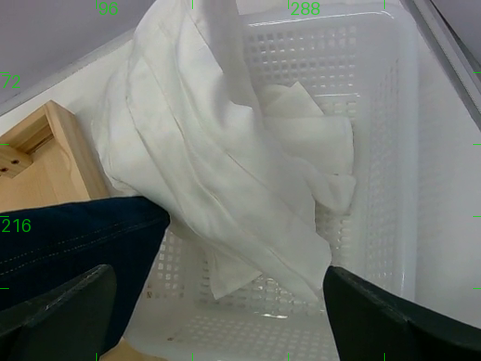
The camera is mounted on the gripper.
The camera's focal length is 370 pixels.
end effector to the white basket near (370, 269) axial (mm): 115
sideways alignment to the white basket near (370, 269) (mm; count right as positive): +152
